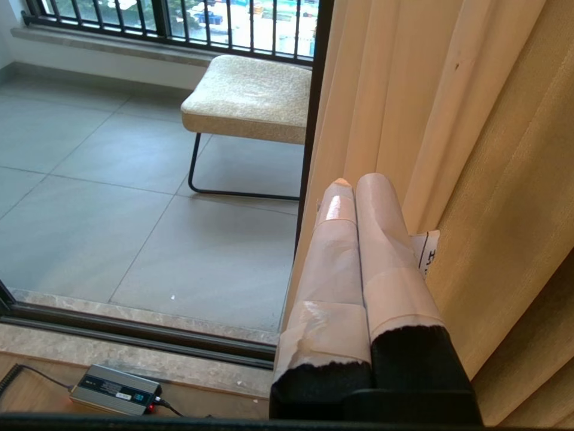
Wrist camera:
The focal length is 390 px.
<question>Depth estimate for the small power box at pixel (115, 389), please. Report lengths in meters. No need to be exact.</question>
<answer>1.13 m or so.</answer>
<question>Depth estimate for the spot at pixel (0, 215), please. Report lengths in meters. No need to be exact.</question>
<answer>1.69 m or so.</answer>
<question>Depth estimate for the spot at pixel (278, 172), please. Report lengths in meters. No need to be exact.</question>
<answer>1.95 m or so.</answer>
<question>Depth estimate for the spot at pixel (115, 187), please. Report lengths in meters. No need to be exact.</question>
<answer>1.85 m or so.</answer>
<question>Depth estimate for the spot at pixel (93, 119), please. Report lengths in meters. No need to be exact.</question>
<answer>2.24 m or so.</answer>
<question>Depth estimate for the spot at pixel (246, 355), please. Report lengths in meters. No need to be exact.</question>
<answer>1.24 m or so.</answer>
